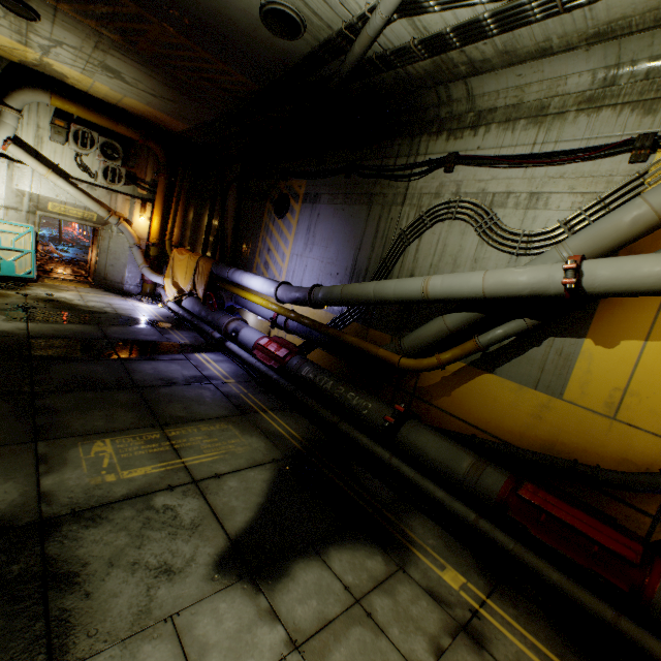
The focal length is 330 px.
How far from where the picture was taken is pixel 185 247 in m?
15.1

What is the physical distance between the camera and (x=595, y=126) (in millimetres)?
5148

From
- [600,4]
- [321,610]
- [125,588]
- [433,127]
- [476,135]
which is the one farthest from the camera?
[433,127]

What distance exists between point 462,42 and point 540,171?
244 cm

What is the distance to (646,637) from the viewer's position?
3275 millimetres

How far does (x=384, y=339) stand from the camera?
7770 millimetres

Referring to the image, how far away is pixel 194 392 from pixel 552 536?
246 inches

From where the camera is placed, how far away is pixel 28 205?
1216 cm

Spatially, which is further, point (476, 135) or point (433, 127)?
point (433, 127)

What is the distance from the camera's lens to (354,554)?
377cm

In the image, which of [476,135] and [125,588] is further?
[476,135]

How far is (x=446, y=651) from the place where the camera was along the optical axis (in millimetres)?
2967

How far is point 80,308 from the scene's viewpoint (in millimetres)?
10570

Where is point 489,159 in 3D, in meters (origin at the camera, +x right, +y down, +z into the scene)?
(2.99, -3.22, 6.23)

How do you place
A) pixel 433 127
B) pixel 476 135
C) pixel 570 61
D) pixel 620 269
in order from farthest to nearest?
pixel 433 127 > pixel 476 135 > pixel 570 61 > pixel 620 269

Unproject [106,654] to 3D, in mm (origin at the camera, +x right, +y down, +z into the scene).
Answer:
(-1599, 2315, 2363)

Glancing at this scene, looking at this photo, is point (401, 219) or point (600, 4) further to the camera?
point (401, 219)

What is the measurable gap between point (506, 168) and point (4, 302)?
42.8ft

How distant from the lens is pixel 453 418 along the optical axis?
646 cm

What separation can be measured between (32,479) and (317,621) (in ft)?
11.2

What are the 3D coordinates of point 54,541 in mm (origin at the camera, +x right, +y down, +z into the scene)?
(-2555, 1953, 3057)

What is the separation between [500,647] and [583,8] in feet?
24.8

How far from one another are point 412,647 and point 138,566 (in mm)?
2567
